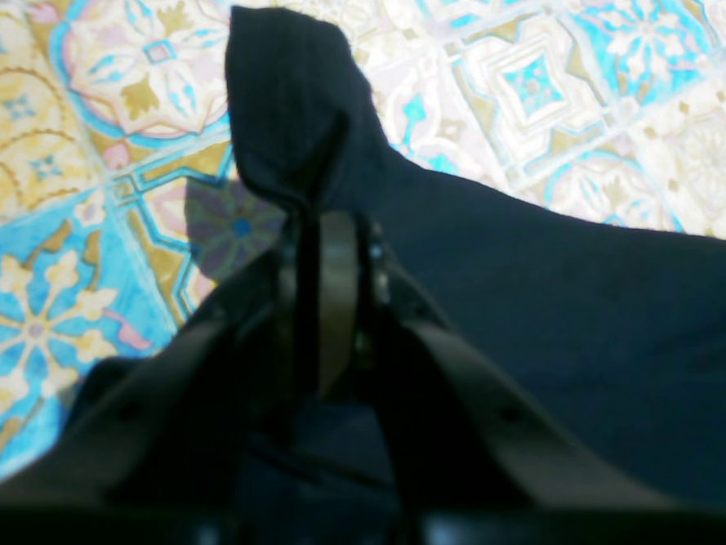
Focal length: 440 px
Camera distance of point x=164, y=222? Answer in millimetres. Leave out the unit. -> 185
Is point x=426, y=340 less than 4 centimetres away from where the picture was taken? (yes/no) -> No
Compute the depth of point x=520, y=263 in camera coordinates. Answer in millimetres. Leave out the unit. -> 201
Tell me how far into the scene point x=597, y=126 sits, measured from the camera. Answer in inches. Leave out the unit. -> 10.3
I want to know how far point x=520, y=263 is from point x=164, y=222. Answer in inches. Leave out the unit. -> 6.1
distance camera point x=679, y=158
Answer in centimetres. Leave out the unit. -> 27.6
